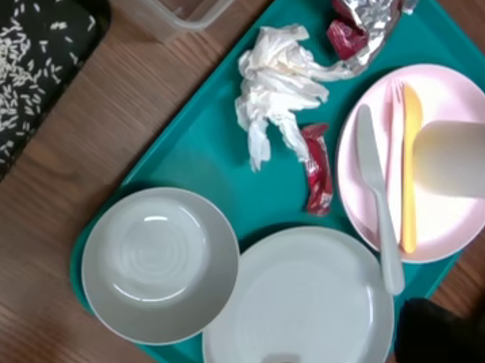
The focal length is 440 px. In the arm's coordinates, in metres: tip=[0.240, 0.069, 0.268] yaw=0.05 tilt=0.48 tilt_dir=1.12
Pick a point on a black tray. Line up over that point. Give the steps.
Black tray: at (61, 15)
Spot straight below the gripper: (105, 186)
Error right in the image ≈ -0.035 m
Error up in the image ≈ 0.138 m
Image right, in the arm's axes = (cos(yaw), sin(yaw)) = (cos(0.05), sin(0.05)) = (0.999, 0.050)
Image up, in the arm's axes = (-sin(yaw), cos(yaw)) = (-0.050, 0.999)
Move = error right × image right + error up × image up = -0.035 × (0.999, 0.050) + 0.138 × (-0.050, 0.999) = (-0.042, 0.136) m
Target = tip + move = (0.240, 0.069) + (-0.042, 0.136) = (0.198, 0.205) m
Distance to move = √((-0.042)² + 0.136²) = 0.142 m
Lined up before moving (within 0.02 m)? 0.142 ≥ 0.02, so no
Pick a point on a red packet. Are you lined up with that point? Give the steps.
Red packet: at (316, 168)
Spot straight below the gripper: (105, 186)
Error right in the image ≈ 0.185 m
Error up in the image ≈ 0.016 m
Image right, in the arm's axes = (cos(yaw), sin(yaw)) = (cos(0.05), sin(0.05)) = (0.999, 0.050)
Image up, in the arm's axes = (-sin(yaw), cos(yaw)) = (-0.050, 0.999)
Move = error right × image right + error up × image up = 0.185 × (0.999, 0.050) + 0.016 × (-0.050, 0.999) = (0.184, 0.025) m
Target = tip + move = (0.240, 0.069) + (0.184, 0.025) = (0.424, 0.094) m
Distance to move = √(0.184² + 0.025²) = 0.186 m
Lined up (within 0.02 m)? 0.186 ≥ 0.02, so no
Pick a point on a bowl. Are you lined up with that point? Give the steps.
Bowl: at (160, 267)
Spot straight below the gripper: (105, 186)
Error right in the image ≈ 0.047 m
Error up in the image ≈ -0.070 m
Image right, in the arm's axes = (cos(yaw), sin(yaw)) = (cos(0.05), sin(0.05)) = (0.999, 0.050)
Image up, in the arm's axes = (-sin(yaw), cos(yaw)) = (-0.050, 0.999)
Move = error right × image right + error up × image up = 0.047 × (0.999, 0.050) + (-0.070) × (-0.050, 0.999) = (0.050, -0.068) m
Target = tip + move = (0.240, 0.069) + (0.050, -0.068) = (0.290, 0.001) m
Distance to move = √(0.050² + (-0.068)²) = 0.084 m
Lined up (within 0.02 m)? 0.084 ≥ 0.02, so no
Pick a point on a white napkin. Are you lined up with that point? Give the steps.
White napkin: at (277, 85)
Spot straight below the gripper: (105, 186)
Error right in the image ≈ 0.130 m
Error up in the image ≈ 0.084 m
Image right, in the arm's axes = (cos(yaw), sin(yaw)) = (cos(0.05), sin(0.05)) = (0.999, 0.050)
Image up, in the arm's axes = (-sin(yaw), cos(yaw)) = (-0.050, 0.999)
Move = error right × image right + error up × image up = 0.130 × (0.999, 0.050) + 0.084 × (-0.050, 0.999) = (0.126, 0.090) m
Target = tip + move = (0.240, 0.069) + (0.126, 0.090) = (0.366, 0.159) m
Distance to move = √(0.126² + 0.090²) = 0.155 m
Lined up (within 0.02 m)? 0.155 ≥ 0.02, so no
